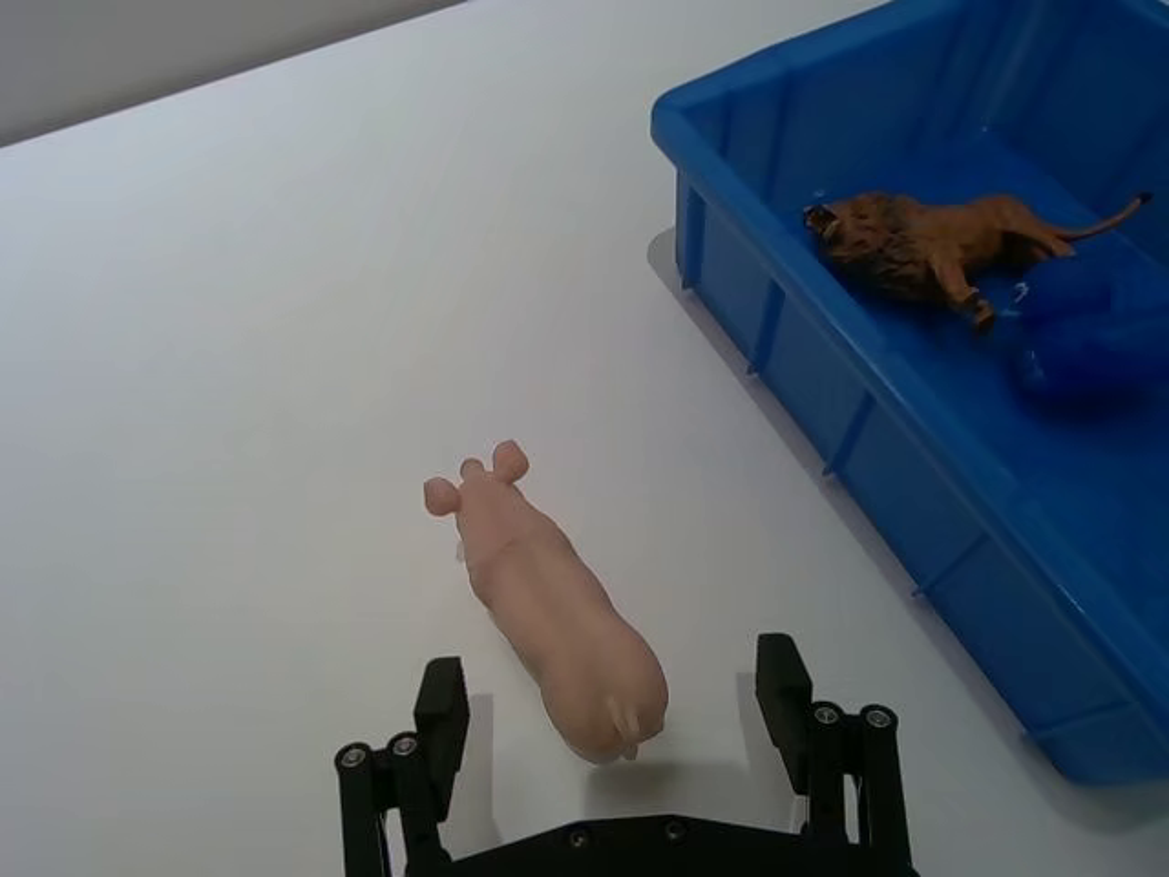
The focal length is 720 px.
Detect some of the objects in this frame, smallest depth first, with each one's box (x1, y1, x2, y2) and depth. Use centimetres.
- blue plastic bin: [652, 0, 1169, 784], 15.2 cm
- pink toy pig: [424, 442, 669, 764], 16.0 cm
- brown toy lion: [804, 192, 1151, 333], 24.8 cm

